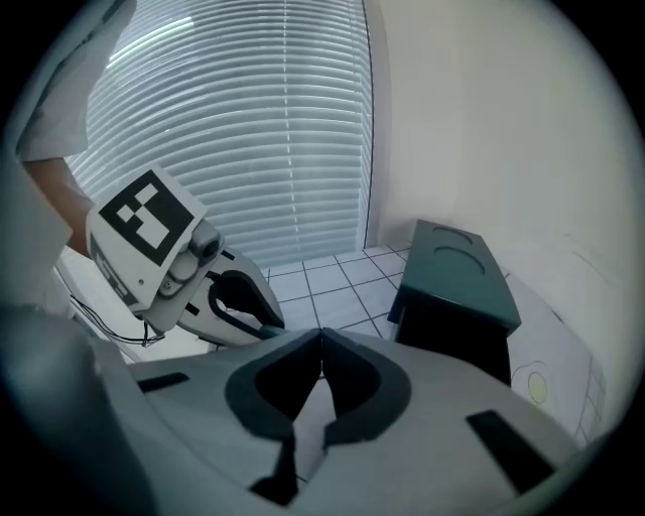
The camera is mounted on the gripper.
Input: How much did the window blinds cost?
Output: The photo doesn't show what the blinds cost, so I can't tell.
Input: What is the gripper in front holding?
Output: It doesn't appear to be holding anything.
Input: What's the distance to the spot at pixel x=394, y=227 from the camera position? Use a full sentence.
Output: The depth of the spot at pixel x=394, y=227 is 33.9 centimetres.
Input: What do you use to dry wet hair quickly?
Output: A hair dryer
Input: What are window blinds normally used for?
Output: Blocking light and giving privacy
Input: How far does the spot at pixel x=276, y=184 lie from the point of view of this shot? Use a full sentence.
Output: The spot at pixel x=276, y=184 has a depth from the camera of 27.0 centimetres.
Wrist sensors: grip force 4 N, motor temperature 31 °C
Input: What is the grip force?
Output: 4 N
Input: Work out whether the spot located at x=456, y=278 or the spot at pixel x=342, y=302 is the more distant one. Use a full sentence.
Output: Between the spot located at x=456, y=278 and the spot at pixel x=342, y=302, the object deeper in the scene is the spot at pixel x=342, y=302.
